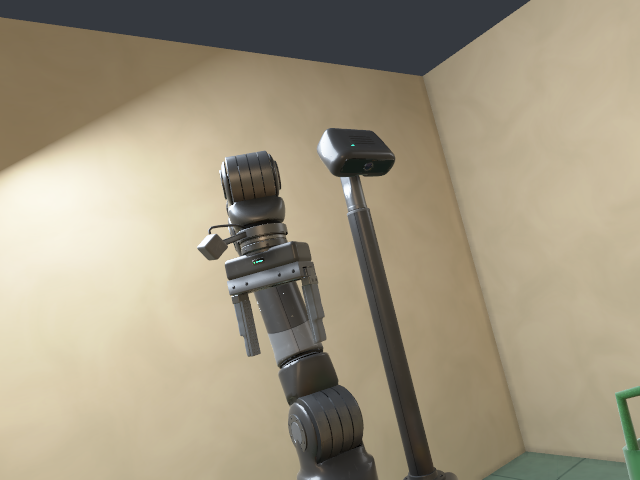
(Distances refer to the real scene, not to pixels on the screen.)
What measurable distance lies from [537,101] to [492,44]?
19.93 inches

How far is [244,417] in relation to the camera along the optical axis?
2231 millimetres

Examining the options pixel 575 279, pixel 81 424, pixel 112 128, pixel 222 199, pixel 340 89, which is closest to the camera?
pixel 81 424

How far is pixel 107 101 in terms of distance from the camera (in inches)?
87.91

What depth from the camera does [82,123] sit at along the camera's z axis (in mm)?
2146

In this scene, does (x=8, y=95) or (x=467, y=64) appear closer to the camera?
(x=8, y=95)

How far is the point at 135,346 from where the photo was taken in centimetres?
204.4

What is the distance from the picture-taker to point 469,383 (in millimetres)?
3101

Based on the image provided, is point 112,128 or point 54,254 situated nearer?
point 54,254

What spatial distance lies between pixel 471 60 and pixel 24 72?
260.4cm

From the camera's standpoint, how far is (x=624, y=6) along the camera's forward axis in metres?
2.518

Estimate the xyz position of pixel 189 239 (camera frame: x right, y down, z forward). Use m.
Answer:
(-0.610, -0.002, 2.292)

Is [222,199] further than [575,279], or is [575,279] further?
[575,279]

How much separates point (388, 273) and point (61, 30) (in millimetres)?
2078

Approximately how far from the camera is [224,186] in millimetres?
653

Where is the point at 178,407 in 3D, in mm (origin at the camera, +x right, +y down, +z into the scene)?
(-601, 711, 2081)

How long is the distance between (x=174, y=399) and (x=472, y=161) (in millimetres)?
2412

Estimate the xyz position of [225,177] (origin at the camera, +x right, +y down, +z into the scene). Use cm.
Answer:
(-12.4, -8.2, 64.4)

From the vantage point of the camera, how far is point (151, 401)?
2027 millimetres

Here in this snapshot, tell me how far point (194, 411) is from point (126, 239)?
800 millimetres

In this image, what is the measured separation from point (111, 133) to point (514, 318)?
2.625 m

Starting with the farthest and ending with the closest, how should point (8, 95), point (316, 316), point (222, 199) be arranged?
1. point (222, 199)
2. point (8, 95)
3. point (316, 316)

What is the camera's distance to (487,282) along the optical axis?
10.982 ft
